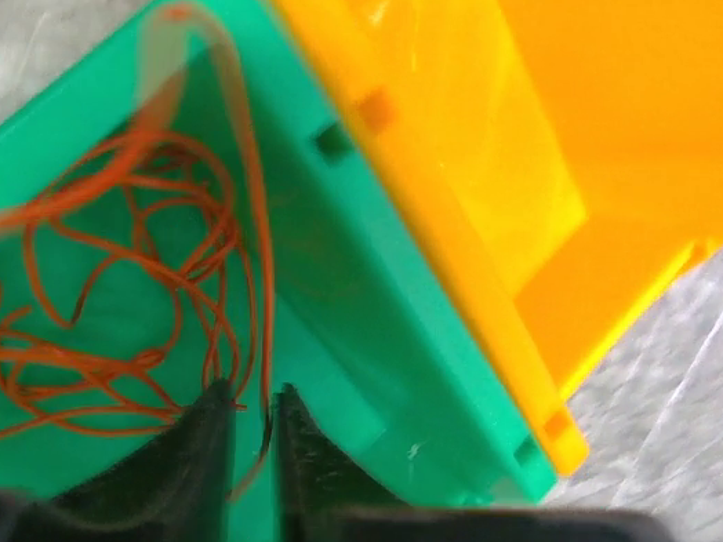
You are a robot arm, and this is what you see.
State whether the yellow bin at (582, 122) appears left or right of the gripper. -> right
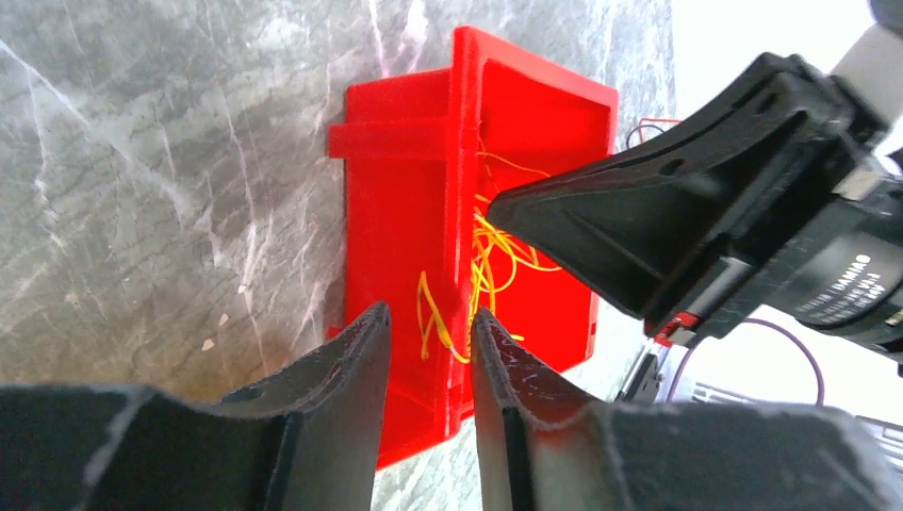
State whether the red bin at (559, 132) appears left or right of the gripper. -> right
